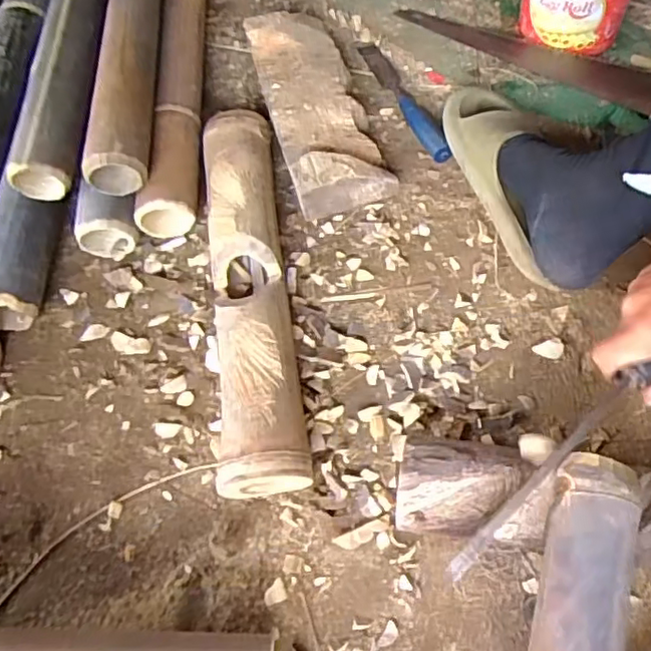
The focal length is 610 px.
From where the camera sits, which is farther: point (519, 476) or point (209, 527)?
point (209, 527)

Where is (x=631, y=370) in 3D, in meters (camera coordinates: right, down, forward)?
(0.219, 0.033, 0.423)

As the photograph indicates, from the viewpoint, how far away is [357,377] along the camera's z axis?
579 millimetres

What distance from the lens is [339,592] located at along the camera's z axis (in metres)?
0.505

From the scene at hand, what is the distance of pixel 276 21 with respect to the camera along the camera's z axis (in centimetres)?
72.3

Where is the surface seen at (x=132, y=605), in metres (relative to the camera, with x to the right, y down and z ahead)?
(-0.145, 0.212, 0.530)

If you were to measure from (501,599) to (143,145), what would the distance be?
1.680 ft

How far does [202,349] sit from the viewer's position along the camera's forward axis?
619 mm

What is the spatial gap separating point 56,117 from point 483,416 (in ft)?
1.679

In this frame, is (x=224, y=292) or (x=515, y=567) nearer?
(x=515, y=567)

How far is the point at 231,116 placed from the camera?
2.165ft

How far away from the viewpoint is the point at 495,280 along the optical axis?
23.39 inches

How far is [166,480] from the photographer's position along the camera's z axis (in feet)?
1.871

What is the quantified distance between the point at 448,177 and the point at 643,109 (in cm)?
23.6

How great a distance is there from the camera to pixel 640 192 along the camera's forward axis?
48.7 cm

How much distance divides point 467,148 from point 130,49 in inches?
14.90

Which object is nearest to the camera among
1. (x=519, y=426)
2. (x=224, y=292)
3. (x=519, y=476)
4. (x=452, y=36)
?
(x=519, y=476)

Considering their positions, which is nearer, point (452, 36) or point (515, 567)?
point (515, 567)

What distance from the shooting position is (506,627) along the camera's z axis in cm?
47.7

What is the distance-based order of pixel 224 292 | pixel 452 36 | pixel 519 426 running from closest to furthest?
pixel 519 426 → pixel 224 292 → pixel 452 36

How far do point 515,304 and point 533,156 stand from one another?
14.4 cm

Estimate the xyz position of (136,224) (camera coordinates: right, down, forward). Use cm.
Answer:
(-18.8, -10.5, 64.2)

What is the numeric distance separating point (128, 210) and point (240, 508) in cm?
30.8
